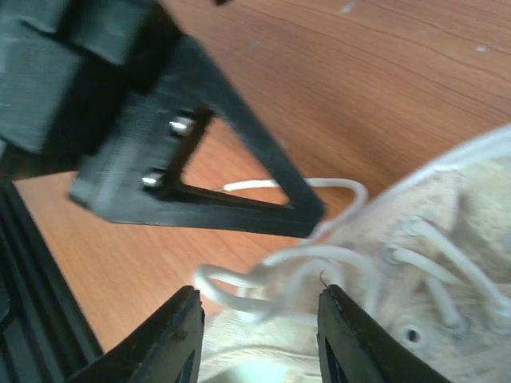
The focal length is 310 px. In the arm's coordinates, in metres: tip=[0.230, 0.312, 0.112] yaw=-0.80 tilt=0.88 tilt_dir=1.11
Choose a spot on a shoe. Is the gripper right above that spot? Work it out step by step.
Shoe: pixel (419, 254)
Going straight down, the gripper lands at: (295, 304)
Gap right in the picture ≈ 0.051 m
Gap up in the picture ≈ 0.019 m
Picture right, in the arm's axes = (cos(yaw), sin(yaw)) = (cos(-0.80), sin(-0.80)) = (0.697, -0.717)
Picture up, in the arm's axes = (-sin(yaw), cos(yaw)) = (0.717, 0.697)
Move = gap right × picture right + gap up × picture up = 0.051 × (0.697, -0.717) + 0.019 × (0.717, 0.697) = (0.049, -0.023) m
Target = tip + move = (0.230, 0.312) + (0.049, -0.023) = (0.279, 0.289) m
Length of the move = √(0.049² + (-0.023)²) = 0.054 m
Lined up (within 0.02 m)? 0.054 ≥ 0.02, so no
